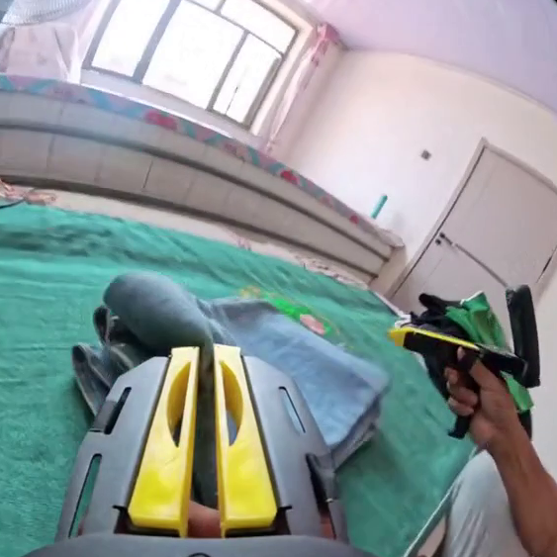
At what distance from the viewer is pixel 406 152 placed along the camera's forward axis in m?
2.98

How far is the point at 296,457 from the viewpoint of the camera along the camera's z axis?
6.8cm

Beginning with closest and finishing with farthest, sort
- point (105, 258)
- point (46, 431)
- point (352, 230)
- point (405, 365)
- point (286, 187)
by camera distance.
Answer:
1. point (46, 431)
2. point (105, 258)
3. point (405, 365)
4. point (286, 187)
5. point (352, 230)

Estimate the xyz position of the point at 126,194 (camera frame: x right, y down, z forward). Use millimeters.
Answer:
(-709, -450, 1226)

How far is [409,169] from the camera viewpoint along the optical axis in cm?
293.8

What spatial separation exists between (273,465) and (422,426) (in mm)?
617

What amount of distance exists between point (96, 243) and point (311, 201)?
1.64 meters

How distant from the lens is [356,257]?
258.5 centimetres

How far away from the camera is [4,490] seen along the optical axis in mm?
87

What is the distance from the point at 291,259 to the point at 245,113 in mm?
3310

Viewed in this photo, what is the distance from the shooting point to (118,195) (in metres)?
1.19

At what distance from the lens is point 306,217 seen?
6.518 ft

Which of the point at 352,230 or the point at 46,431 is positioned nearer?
the point at 46,431

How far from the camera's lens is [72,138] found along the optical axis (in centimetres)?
94.6

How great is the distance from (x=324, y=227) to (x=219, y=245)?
1.51 m

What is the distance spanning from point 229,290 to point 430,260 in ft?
8.77

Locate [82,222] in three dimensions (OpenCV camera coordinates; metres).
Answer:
(-0.398, -0.143, 0.496)

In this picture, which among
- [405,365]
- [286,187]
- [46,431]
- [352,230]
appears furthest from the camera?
[352,230]

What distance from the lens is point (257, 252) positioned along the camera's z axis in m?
0.89

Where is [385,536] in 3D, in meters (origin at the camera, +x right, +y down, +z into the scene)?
(0.153, 0.287, 0.231)

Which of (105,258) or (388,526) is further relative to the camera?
(105,258)

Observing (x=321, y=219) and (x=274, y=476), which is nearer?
(x=274, y=476)

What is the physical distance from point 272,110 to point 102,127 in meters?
3.10
